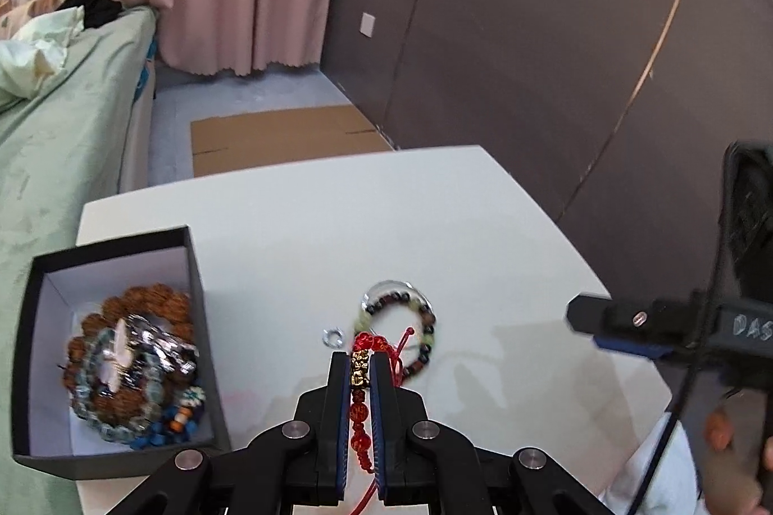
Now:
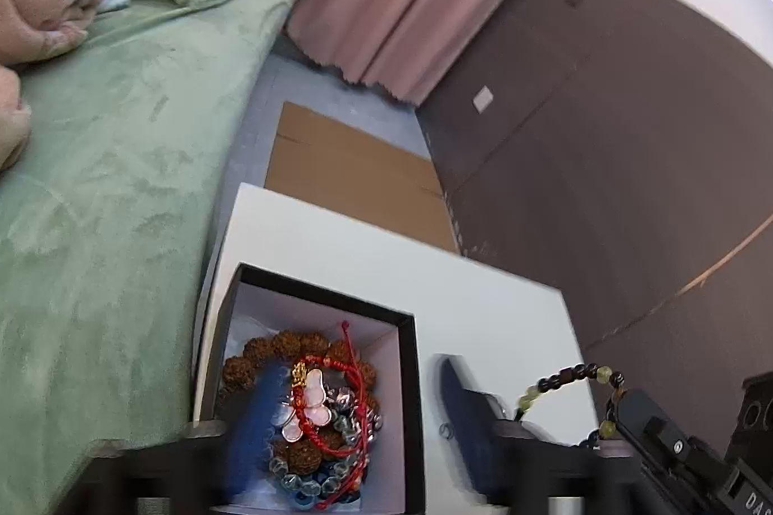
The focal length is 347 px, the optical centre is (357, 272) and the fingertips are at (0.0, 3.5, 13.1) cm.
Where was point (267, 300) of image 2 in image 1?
[75, 277]
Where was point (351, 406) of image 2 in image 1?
[155, 341]
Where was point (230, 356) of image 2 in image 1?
[71, 340]
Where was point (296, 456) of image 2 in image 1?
[114, 405]
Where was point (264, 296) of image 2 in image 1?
[70, 275]
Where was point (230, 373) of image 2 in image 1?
[70, 352]
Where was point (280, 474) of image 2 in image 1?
[94, 424]
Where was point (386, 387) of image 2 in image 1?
[193, 309]
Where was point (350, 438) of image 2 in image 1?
[151, 374]
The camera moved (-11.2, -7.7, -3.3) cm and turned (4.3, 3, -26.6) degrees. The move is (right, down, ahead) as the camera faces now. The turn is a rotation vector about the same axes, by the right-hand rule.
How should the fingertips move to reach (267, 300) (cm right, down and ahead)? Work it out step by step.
In image 1: (75, 277)
Lens distortion: too large to triangulate
Depth ~ 17.8 cm
Right of the camera ~ -4.8 cm
Down from the camera ~ 1.5 cm
From the fingertips = (right, down, depth) - fingertips = (-4.8, 1.5, 17.8) - (0.0, 3.5, 13.1) = (-4.8, -2.0, 4.7) cm
Between the fingers? no
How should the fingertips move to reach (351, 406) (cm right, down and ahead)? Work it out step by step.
In image 1: (155, 341)
Lens distortion: too large to triangulate
Depth ~ 17.4 cm
Right of the camera ~ -0.3 cm
Down from the camera ~ 7.1 cm
From the fingertips = (right, down, depth) - fingertips = (-0.3, 7.1, 17.4) - (0.0, 3.5, 13.1) = (-0.3, 3.6, 4.3) cm
Between the fingers? no
